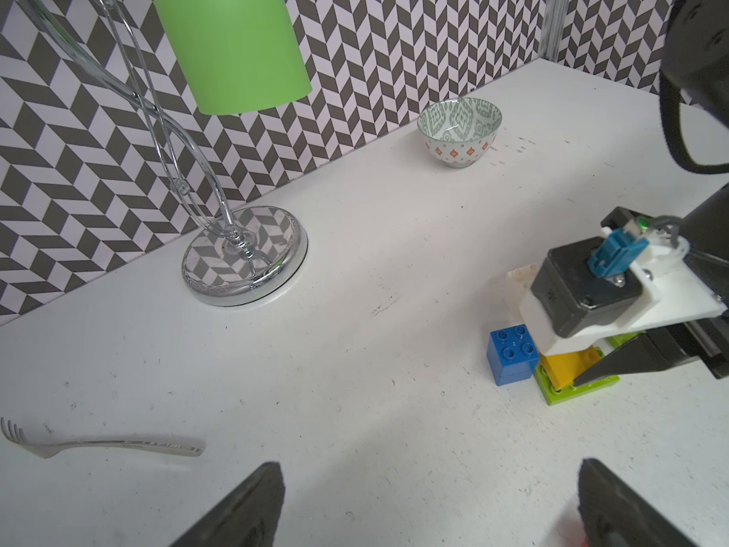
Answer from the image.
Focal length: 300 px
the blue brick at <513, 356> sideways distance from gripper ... right 8.1 cm
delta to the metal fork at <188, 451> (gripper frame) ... left 18.5 cm, then down 13.7 cm, then forward 10.8 cm
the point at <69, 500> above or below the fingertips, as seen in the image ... below
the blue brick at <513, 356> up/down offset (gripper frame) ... down 6.4 cm
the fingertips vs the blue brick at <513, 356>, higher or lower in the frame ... lower
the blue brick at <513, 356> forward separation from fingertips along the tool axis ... 13.2 cm
